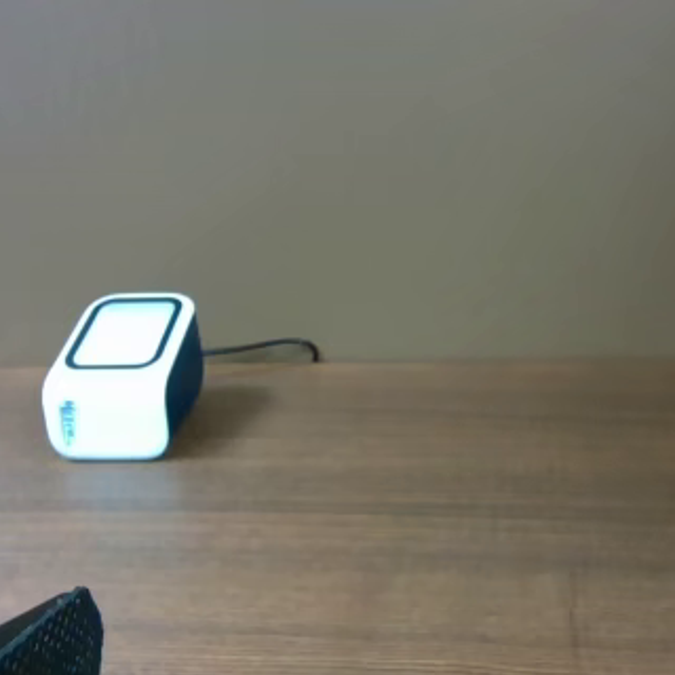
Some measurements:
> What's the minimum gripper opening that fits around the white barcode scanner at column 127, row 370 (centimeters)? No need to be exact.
11 centimeters.
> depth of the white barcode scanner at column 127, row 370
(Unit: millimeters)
484 millimeters.
